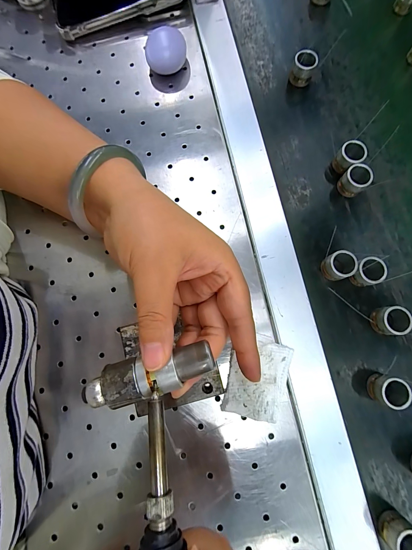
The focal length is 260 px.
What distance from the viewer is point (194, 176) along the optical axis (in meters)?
0.278

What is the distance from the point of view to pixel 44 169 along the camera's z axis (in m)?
0.188

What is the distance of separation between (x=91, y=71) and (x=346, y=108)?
0.977ft

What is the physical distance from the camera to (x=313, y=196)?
278 mm

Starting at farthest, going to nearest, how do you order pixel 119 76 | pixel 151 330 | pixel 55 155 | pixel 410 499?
pixel 119 76, pixel 410 499, pixel 55 155, pixel 151 330

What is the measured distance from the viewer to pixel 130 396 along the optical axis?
14.5 cm

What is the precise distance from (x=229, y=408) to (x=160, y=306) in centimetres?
13.3

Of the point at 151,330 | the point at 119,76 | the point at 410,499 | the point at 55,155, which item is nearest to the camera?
the point at 151,330

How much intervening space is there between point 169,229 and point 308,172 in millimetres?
199

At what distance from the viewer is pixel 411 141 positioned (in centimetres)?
28.8

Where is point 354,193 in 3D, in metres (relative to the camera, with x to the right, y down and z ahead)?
(0.152, -0.083, 0.266)

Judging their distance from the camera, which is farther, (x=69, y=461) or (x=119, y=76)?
(x=119, y=76)

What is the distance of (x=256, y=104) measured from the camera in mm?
298

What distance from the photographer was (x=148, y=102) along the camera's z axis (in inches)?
11.68

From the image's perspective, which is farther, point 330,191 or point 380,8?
point 380,8

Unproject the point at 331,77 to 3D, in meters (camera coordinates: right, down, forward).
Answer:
(0.146, -0.228, 0.300)

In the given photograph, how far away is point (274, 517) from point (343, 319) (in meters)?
0.179

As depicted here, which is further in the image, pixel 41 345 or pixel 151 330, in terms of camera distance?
pixel 41 345

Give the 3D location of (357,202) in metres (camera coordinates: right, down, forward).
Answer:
(0.159, -0.076, 0.273)

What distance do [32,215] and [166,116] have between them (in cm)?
18.1

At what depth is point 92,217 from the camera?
0.193 metres

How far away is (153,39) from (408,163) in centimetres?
31.2

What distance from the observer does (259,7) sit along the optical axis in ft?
1.045
